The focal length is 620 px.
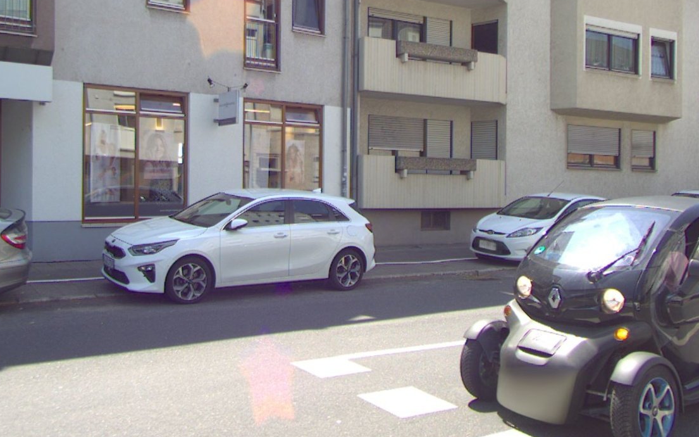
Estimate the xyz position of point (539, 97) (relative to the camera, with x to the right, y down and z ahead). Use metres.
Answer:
(5.49, -3.43, 18.98)

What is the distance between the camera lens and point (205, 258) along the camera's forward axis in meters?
8.31

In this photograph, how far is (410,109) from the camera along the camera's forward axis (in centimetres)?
1766

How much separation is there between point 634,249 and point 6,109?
10.9 m

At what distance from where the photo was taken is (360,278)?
10608 mm

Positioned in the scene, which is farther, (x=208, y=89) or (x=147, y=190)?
(x=147, y=190)

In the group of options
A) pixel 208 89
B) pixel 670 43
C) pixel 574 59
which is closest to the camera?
pixel 208 89

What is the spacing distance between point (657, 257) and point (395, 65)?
11850 mm

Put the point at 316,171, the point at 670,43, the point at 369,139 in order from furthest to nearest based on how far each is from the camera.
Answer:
the point at 670,43 → the point at 369,139 → the point at 316,171

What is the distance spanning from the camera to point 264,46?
45.6ft

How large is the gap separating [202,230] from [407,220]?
8.84 metres

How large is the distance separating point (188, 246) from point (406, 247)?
779cm

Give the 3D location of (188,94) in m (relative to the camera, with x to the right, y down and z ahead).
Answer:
(-3.35, -2.48, 12.58)

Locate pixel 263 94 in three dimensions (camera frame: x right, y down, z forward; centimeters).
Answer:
(-194, -268, 1376)

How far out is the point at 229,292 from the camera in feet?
29.6

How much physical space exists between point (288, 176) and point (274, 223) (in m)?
5.58

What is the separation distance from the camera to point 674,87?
70.5 ft

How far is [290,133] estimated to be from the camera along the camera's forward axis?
17.2m

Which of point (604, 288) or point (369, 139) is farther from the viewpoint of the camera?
point (369, 139)

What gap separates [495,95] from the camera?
17.5 m

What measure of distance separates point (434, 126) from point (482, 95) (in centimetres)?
163

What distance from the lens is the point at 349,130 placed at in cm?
1534

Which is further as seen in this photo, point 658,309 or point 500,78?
point 500,78
